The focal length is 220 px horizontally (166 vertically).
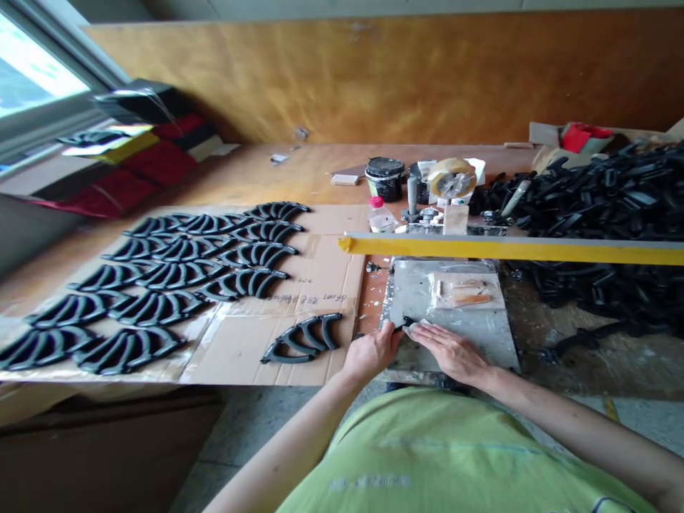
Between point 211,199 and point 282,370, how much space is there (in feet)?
2.937

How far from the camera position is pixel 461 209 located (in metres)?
0.376

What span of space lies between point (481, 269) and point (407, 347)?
0.286m

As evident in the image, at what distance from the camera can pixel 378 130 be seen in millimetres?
1033

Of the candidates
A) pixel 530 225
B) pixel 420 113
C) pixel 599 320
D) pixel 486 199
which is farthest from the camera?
pixel 420 113

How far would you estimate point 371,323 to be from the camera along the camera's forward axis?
532mm

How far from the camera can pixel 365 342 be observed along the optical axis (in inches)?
15.53

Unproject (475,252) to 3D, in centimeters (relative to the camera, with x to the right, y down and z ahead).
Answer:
(8.5, -0.3, 12.8)

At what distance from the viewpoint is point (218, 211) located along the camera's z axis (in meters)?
0.948

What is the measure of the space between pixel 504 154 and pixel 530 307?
921 mm

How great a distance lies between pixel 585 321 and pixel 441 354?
0.413 metres

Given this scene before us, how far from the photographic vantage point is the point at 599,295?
0.358 m

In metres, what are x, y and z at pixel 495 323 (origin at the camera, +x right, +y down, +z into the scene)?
(0.306, 0.183, 0.386)

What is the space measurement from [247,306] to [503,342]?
0.609 m

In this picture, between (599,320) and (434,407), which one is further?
(599,320)

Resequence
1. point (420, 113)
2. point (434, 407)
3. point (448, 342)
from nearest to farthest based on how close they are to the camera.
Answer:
1. point (434, 407)
2. point (448, 342)
3. point (420, 113)

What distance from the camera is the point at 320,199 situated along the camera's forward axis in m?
0.890

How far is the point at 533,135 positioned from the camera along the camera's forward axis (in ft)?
1.968

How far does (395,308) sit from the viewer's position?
0.474 m

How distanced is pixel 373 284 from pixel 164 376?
502 mm

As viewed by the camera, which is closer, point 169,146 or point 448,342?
point 448,342

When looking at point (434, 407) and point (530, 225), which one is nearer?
point (434, 407)

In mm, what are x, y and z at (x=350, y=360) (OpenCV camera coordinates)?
(16, 229, 379)
